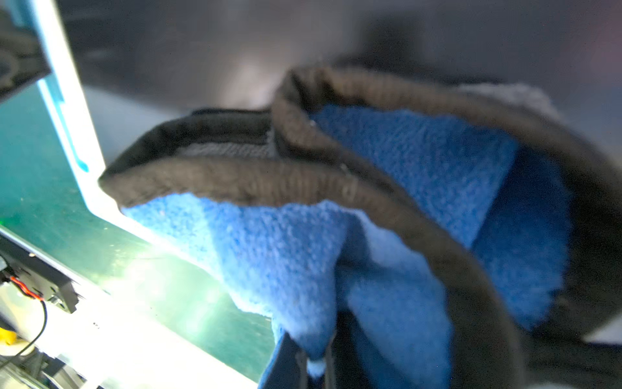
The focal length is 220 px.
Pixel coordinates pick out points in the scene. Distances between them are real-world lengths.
Measured point to point, the spot at pixel (102,362) and the spot at pixel (139,367) are 5.1 in apart.
The z-distance from the camera to the spot at pixel (88,35) is 3.2 in.
Along the camera's viewing axis, the spot at pixel (121,224) is 5.5 in out.
From the camera's viewpoint, the farther of the spot at pixel (526,79) and the spot at pixel (102,362) is the spot at pixel (102,362).
The 3D distance between the spot at pixel (121,224) and the spot at pixel (526,79) comes to 7.9 in.
